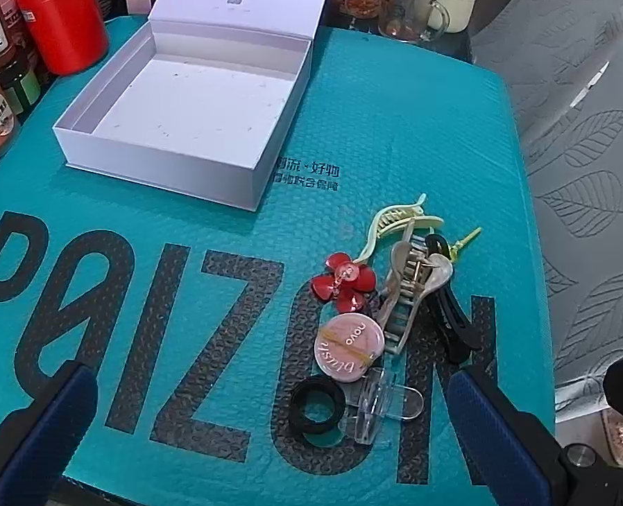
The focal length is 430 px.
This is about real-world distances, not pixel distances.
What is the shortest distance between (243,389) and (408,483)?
148 millimetres

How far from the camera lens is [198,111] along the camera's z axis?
457mm

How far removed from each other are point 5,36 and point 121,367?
16.68 inches

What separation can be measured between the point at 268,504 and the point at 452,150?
407 millimetres

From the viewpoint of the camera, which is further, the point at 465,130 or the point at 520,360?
the point at 465,130

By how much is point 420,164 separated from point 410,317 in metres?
0.19

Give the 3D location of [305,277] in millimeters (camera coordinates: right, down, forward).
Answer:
(-5, 21, 368)

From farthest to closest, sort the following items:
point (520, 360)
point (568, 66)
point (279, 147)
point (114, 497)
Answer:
point (568, 66) → point (279, 147) → point (520, 360) → point (114, 497)

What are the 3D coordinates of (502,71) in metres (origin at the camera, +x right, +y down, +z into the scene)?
(0.423, -0.386, 0.796)

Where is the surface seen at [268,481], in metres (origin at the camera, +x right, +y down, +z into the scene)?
(-0.027, 0.166, 0.276)

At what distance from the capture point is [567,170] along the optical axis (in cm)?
50.6

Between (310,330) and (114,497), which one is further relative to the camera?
(310,330)

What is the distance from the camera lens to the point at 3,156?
40.6 centimetres

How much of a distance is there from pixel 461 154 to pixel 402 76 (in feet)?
0.46

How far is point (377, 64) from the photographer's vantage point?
1.719ft

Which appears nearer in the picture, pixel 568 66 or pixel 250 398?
pixel 250 398

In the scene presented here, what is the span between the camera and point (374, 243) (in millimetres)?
372

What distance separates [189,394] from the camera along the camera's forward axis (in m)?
0.30

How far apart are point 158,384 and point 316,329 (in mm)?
135

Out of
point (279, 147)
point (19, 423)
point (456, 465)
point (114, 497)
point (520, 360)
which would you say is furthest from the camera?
point (279, 147)

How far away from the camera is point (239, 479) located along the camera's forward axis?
0.27 meters

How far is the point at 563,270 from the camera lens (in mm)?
473

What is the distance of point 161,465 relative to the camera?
0.27 meters
